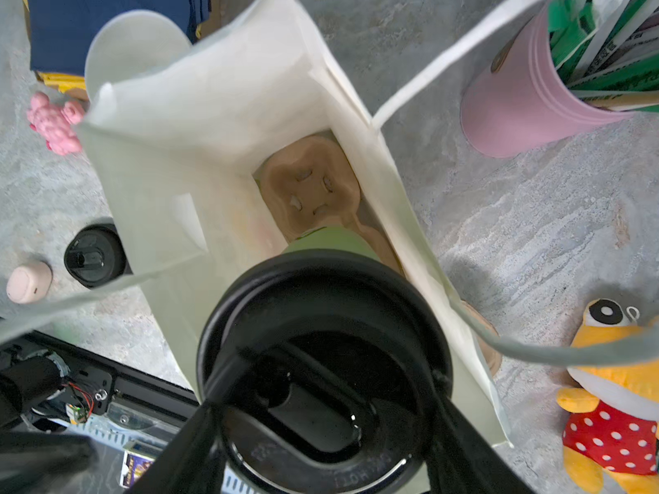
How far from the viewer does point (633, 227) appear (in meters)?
0.357

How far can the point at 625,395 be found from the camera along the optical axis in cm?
31.3

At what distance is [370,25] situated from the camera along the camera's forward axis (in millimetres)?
349

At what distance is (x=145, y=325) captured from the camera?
1.356 ft

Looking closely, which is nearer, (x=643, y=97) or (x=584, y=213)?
(x=643, y=97)

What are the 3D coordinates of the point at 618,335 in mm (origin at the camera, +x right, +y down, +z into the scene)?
(329, 94, 323)

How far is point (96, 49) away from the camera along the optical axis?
205 mm

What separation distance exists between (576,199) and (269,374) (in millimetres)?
441

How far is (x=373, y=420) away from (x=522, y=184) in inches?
15.11

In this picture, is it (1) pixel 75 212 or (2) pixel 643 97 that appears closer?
(2) pixel 643 97

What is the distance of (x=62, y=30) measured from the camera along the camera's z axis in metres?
0.315

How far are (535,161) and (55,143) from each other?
2.056 ft

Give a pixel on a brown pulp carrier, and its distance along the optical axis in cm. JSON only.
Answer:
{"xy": [310, 192], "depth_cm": 34.3}

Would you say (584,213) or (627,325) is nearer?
(627,325)

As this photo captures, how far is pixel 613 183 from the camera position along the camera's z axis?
0.353 metres

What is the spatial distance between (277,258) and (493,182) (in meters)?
0.365

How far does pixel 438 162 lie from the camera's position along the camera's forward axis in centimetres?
36.3

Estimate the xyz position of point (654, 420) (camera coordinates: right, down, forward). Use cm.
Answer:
(36.7, 18.4, 32.1)
